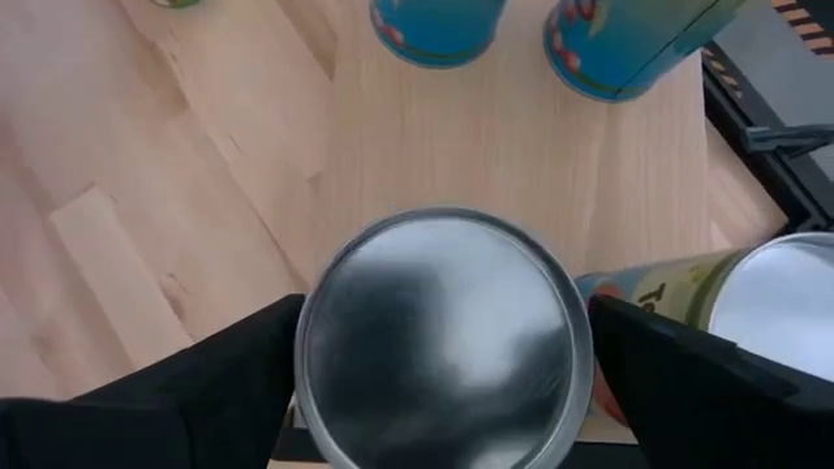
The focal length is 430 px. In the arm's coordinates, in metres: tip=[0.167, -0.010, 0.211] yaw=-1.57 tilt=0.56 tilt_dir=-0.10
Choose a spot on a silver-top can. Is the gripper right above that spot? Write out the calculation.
Silver-top can: pixel (442, 341)
Going straight down, the gripper lands at: (456, 310)
Error right in the picture ≈ -0.006 m
Error up in the picture ≈ -0.008 m
Picture right, in the arm's axes = (cos(yaw), sin(yaw)) = (cos(-1.57), sin(-1.57)) = (0.001, -1.000)
Picture up, in the arm's axes = (-sin(yaw), cos(yaw)) = (1.000, 0.001)
Move = error right × picture right + error up × picture up = -0.006 × (0.001, -1.000) + (-0.008) × (1.000, 0.001) = (-0.008, 0.006) m
Goal = tip + move = (0.167, -0.010) + (-0.008, 0.006) = (0.159, -0.004) m
Length of the move = √((-0.008)² + 0.006²) = 0.010 m
Lined up (within 0.02 m)? 0.010 < 0.02, so yes
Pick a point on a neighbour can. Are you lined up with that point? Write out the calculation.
Neighbour can: pixel (762, 306)
Going straight down, the gripper lands at: (456, 310)
Error right in the picture ≈ 0.074 m
Error up in the picture ≈ 0.001 m
Picture right, in the arm's axes = (cos(yaw), sin(yaw)) = (cos(-1.57), sin(-1.57)) = (0.001, -1.000)
Picture up, in the arm's axes = (-sin(yaw), cos(yaw)) = (1.000, 0.001)
Move = error right × picture right + error up × picture up = 0.074 × (0.001, -1.000) + 0.001 × (1.000, 0.001) = (0.001, -0.074) m
Goal = tip + move = (0.167, -0.010) + (0.001, -0.074) = (0.168, -0.084) m
Length of the move = √(0.001² + (-0.074)²) = 0.074 m
Lined up (within 0.02 m)? 0.074 ≥ 0.02, so no
